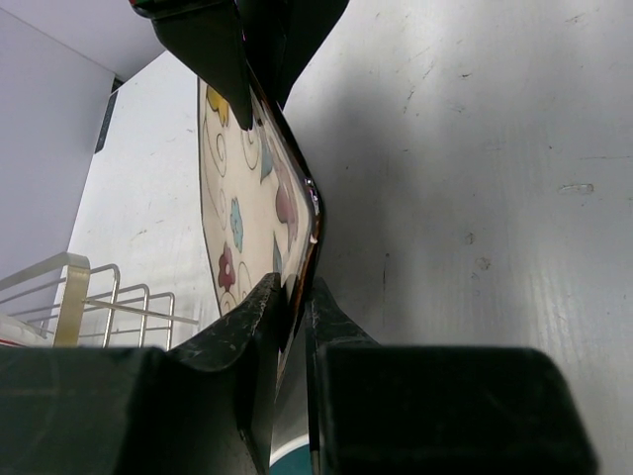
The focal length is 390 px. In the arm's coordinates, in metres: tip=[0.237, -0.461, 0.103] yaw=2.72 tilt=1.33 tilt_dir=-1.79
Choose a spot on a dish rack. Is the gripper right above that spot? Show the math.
Dish rack: at (75, 302)
Going straight down, the gripper lands at: (401, 318)
Error right in the image ≈ -0.170 m
Error up in the image ≈ 0.013 m
Image right, in the arm's axes = (cos(yaw), sin(yaw)) = (cos(2.72), sin(2.72)) = (-0.912, 0.409)
Image up, in the arm's axes = (-sin(yaw), cos(yaw)) = (-0.409, -0.912)
Move = error right × image right + error up × image up = -0.170 × (-0.912, 0.409) + 0.013 × (-0.409, -0.912) = (0.150, -0.081) m
Goal = tip + move = (0.237, -0.461) + (0.150, -0.081) = (0.387, -0.542) m
Distance to move = √(0.150² + (-0.081)²) = 0.170 m
Lined up (within 0.02 m)? 0.170 ≥ 0.02, so no
